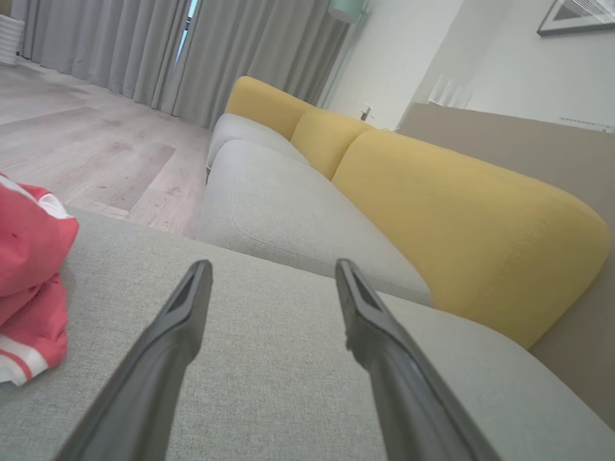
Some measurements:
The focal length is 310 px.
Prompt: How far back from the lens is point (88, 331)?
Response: Approx. 21cm.

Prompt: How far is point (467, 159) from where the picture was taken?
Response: Approx. 104cm.

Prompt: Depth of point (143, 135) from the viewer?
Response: Approx. 211cm.

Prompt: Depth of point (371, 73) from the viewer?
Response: Approx. 248cm.

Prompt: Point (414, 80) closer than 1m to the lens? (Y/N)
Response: N.

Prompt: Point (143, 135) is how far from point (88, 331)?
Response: Approx. 226cm.

